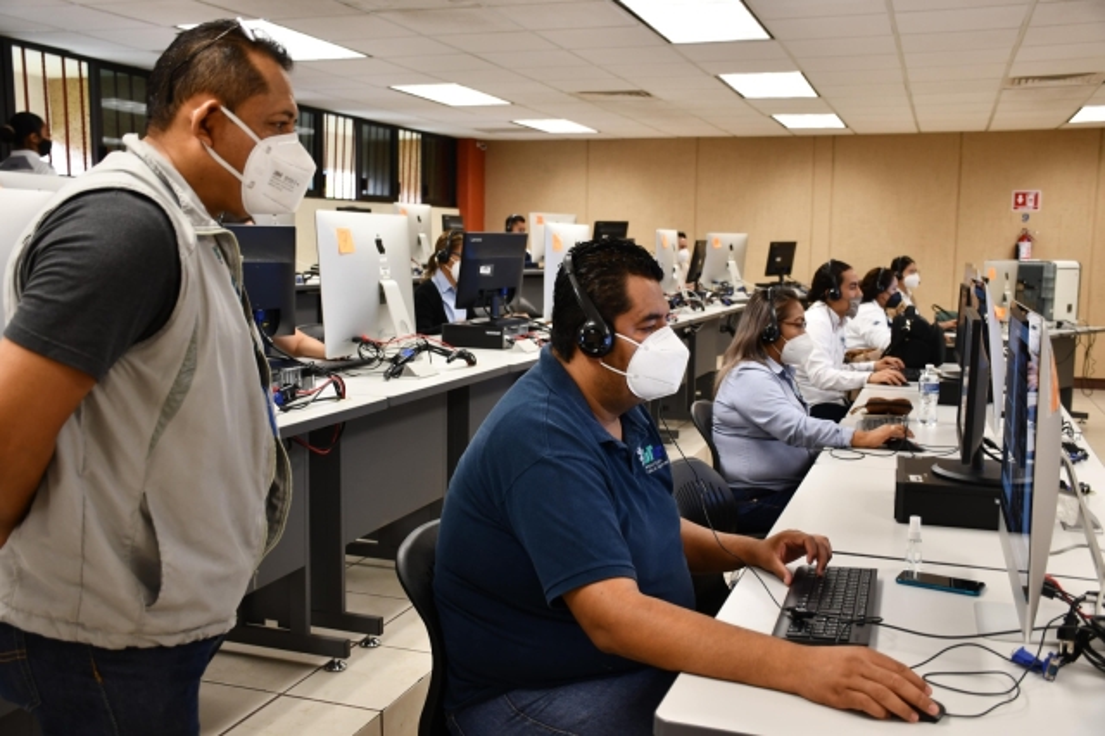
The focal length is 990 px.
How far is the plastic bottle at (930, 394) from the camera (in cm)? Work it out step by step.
Endpoints: (929, 364), (927, 424)
Actual size ≈ 21.2 cm
Size in pixels = √((929 - 927)² + (424 - 364)²) = 60 px
Depth = focal length · actual size / size in pixels = 990 · 21.2 / 60 = 349.8 cm
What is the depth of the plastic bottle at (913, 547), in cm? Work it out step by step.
Endpoints: (915, 515), (913, 572)
Actual size ≈ 10.6 cm
Size in pixels = √((915 - 913)² + (572 - 515)²) = 57 px
Depth = focal length · actual size / size in pixels = 990 · 10.6 / 57 = 184.1 cm
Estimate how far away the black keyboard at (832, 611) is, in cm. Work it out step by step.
Endpoints: (777, 618), (880, 619)
Actual size ≈ 16.0 cm
Size in pixels = √((880 - 777)² + (619 - 618)²) = 103 px
Depth = focal length · actual size / size in pixels = 990 · 16.0 / 103 = 153.8 cm
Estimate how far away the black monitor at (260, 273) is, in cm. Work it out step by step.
Endpoints: (269, 225), (269, 336)
Actual size ≈ 32.8 cm
Size in pixels = 336 - 225 = 111 px
Depth = focal length · actual size / size in pixels = 990 · 32.8 / 111 = 292.5 cm
